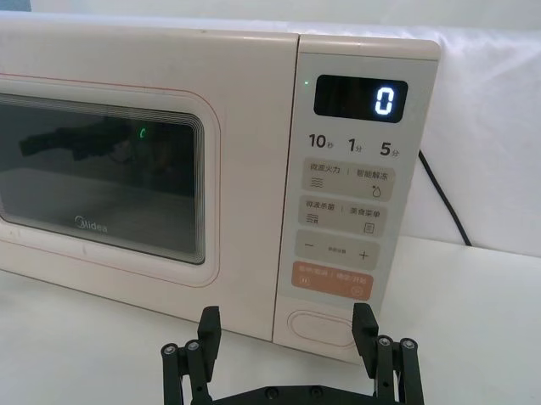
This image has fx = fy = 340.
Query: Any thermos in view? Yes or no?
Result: No
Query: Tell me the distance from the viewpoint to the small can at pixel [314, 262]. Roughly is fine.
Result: No small can in view, so I can't say.
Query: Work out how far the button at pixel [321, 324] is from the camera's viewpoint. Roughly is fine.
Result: Around 10 in
